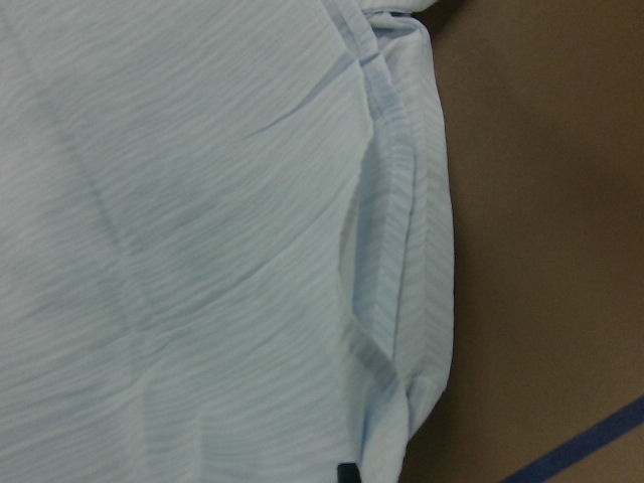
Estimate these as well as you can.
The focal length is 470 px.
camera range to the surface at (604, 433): 207 millimetres
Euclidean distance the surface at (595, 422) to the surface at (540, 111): 143 millimetres
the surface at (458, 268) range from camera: 219 millimetres
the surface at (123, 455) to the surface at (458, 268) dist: 195 millimetres
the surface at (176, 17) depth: 245 millimetres
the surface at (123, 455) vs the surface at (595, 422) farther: the surface at (123, 455)
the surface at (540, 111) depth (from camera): 216 millimetres
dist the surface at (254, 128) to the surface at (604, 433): 217 millimetres
